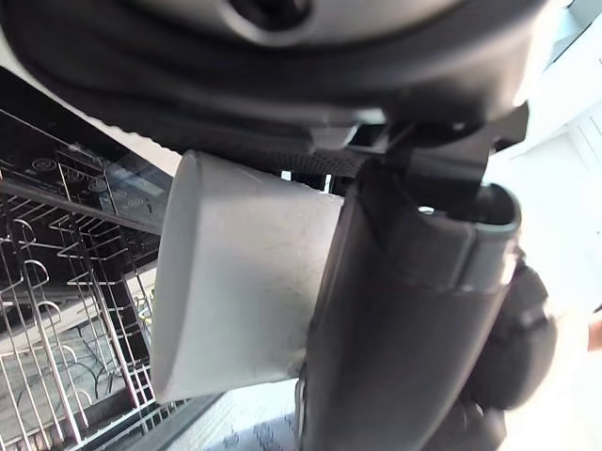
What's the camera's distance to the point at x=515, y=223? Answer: The photo places the point at x=515, y=223 at a depth of 5.2cm.
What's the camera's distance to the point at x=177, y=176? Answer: The photo places the point at x=177, y=176 at a depth of 8.7cm.
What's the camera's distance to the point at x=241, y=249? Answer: The photo places the point at x=241, y=249 at a depth of 8.1cm.
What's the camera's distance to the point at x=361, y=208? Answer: The photo places the point at x=361, y=208 at a depth of 6.0cm.
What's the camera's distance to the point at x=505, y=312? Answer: The photo places the point at x=505, y=312 at a depth of 12.9cm.
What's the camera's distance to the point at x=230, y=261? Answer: The photo places the point at x=230, y=261 at a depth of 8.0cm.
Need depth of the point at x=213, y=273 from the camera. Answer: The camera is separated from the point at x=213, y=273 by 7.8cm.
